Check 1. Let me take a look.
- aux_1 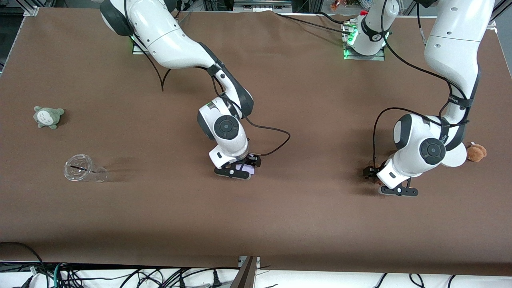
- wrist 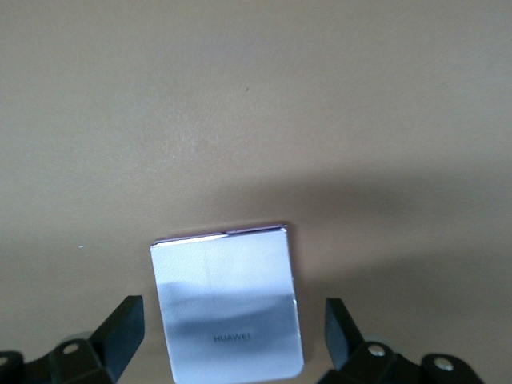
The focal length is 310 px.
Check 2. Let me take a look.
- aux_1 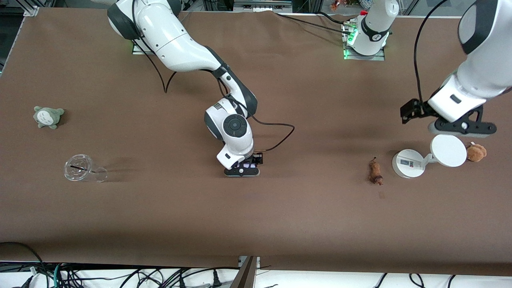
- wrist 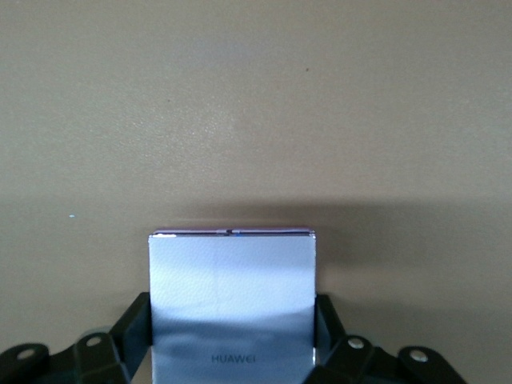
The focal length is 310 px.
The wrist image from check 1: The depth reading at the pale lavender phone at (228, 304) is 6.3 inches.
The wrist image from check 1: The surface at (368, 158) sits 6.4 inches from the camera.
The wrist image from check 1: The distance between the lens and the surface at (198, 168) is 6.6 inches.
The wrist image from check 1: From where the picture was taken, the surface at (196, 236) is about 6.4 inches away.
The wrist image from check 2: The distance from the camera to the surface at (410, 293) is 5.8 inches.
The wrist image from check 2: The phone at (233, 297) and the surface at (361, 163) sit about 3.3 inches from each other.
